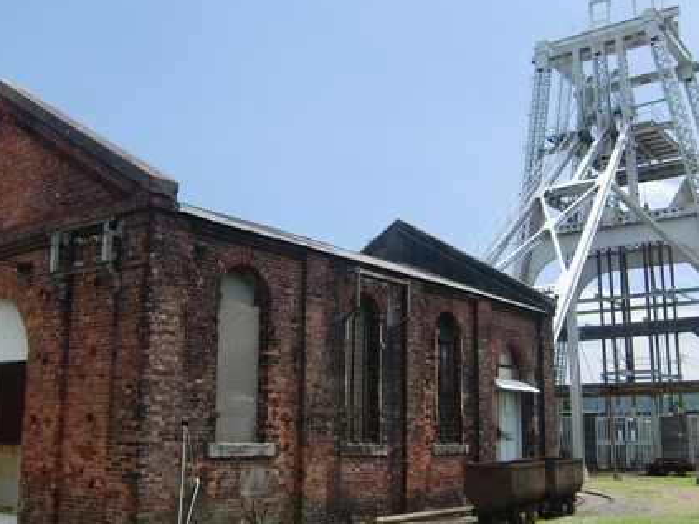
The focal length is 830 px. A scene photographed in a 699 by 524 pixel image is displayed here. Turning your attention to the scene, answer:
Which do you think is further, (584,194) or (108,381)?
(584,194)

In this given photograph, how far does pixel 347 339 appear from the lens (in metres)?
15.2

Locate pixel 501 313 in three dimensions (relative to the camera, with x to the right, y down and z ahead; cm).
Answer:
(374, 127, 2067)

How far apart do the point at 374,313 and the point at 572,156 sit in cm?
2788

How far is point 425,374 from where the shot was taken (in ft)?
55.7

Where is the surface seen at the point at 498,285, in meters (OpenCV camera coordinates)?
(3.94, 0.62, 22.24)

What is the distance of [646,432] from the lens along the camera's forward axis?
38.2 meters

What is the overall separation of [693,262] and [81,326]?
33097 mm

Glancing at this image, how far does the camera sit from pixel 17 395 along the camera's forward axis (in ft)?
44.4

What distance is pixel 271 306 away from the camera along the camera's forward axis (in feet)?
44.2

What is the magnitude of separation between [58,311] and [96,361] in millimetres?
1320

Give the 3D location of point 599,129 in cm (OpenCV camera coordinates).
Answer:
(1205, -639, 4071)

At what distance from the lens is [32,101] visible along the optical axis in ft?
46.3

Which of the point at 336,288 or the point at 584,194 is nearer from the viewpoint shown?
the point at 336,288

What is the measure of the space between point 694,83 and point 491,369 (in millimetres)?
28019

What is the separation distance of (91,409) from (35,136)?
5209 millimetres

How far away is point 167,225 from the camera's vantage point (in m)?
11.8

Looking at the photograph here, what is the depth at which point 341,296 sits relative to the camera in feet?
48.9

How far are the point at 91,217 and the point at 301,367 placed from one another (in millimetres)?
4184

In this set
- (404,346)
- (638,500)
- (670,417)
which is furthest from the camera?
(670,417)

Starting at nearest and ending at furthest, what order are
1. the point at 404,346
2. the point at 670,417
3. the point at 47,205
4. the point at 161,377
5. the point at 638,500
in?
the point at 161,377, the point at 47,205, the point at 404,346, the point at 638,500, the point at 670,417

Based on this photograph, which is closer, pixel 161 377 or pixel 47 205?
pixel 161 377

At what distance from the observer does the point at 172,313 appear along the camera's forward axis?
11673mm
